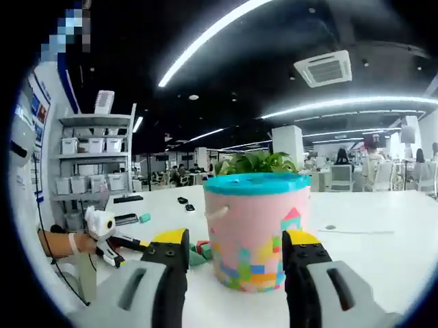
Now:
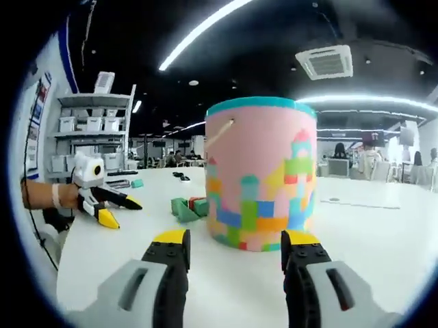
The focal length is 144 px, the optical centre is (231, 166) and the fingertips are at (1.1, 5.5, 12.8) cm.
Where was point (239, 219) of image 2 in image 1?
[237, 273]
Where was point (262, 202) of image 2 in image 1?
[254, 266]
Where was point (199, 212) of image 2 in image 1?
[205, 256]
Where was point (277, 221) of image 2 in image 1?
[268, 275]
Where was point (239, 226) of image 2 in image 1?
[238, 277]
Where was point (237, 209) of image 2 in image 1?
[235, 267]
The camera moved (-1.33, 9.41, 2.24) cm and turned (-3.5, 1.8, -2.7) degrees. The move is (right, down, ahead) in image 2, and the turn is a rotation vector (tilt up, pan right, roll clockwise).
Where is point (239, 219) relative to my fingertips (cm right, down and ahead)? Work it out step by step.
In image 1: (237, 273)
Lens distortion: too large to triangulate
Depth by eye ≈ 17.1 cm
Right of the camera ≈ 1.0 cm
Down from the camera ≈ 6.5 cm
From the fingertips = (right, down, depth) - fingertips = (1.0, 6.5, 17.1) - (1.1, 5.5, 12.8) = (-0.1, 1.0, 4.3) cm
If I closed now, would that point be between the fingertips? no
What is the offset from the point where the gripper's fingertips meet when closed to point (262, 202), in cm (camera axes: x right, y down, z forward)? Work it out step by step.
In image 1: (254, 266)
Lens distortion: too large to triangulate
Depth by eye ≈ 16.2 cm
Right of the camera ≈ 3.6 cm
Down from the camera ≈ 4.2 cm
From the fingertips = (right, down, depth) - fingertips = (3.6, 4.2, 16.2) - (1.1, 5.5, 12.8) = (2.5, -1.3, 3.4) cm
If I closed now, would that point be between the fingertips? no
